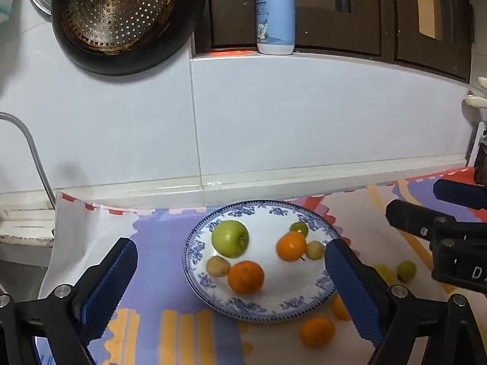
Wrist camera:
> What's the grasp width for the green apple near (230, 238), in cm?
5.0 cm.
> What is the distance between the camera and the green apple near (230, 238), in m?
0.299 m.
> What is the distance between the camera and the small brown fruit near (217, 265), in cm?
27.9 cm.
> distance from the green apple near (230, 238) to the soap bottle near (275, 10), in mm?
322 mm.
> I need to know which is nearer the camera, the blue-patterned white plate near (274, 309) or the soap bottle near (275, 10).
The blue-patterned white plate.
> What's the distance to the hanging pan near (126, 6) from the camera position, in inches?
8.9 in.
